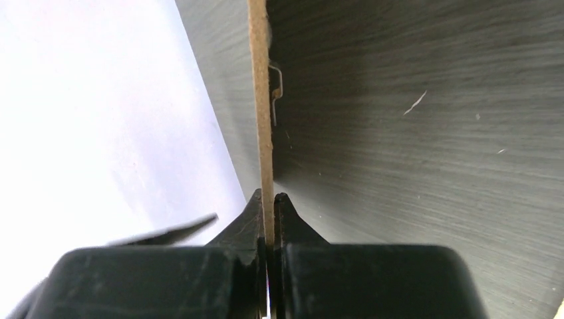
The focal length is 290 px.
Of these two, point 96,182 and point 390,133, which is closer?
point 390,133

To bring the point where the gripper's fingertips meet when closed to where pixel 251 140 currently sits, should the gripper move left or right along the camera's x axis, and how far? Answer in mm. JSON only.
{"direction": "left", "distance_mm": 41}

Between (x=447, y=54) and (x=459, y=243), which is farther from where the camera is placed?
(x=459, y=243)

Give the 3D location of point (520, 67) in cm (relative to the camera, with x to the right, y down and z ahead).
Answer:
(12.6, -5.0, 14.9)

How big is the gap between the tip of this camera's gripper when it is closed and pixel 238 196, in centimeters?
59.3

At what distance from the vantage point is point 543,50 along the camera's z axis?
0.458 feet

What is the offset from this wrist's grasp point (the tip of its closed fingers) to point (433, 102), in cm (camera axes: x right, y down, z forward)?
(10.9, -5.9, 4.5)

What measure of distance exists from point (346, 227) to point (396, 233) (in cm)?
7.7

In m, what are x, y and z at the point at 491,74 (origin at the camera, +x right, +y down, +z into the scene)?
(0.120, -0.050, 0.161)

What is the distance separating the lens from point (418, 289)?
0.031 metres

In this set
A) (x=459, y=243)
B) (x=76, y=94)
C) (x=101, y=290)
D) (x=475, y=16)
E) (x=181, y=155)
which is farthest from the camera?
(x=181, y=155)

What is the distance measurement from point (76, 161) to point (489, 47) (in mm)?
618

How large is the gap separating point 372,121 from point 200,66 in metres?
0.386

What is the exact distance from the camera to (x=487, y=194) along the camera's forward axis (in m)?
0.190

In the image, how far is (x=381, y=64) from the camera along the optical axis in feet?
0.708

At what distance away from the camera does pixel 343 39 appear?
235mm

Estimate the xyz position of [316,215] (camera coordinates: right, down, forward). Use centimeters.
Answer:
(5.2, 7.3, 39.8)

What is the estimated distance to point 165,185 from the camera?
0.626 metres

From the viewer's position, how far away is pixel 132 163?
1.907 ft

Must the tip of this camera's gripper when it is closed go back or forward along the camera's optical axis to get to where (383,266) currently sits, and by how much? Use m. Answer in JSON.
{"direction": "back", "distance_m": 0.117}

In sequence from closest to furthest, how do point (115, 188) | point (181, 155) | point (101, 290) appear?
point (101, 290)
point (115, 188)
point (181, 155)

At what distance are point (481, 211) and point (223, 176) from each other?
0.570 m

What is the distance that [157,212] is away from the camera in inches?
24.67

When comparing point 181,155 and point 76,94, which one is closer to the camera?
point 76,94

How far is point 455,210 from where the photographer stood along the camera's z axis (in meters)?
0.215

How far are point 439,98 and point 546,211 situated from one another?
9.0 cm

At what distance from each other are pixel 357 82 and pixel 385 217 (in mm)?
134
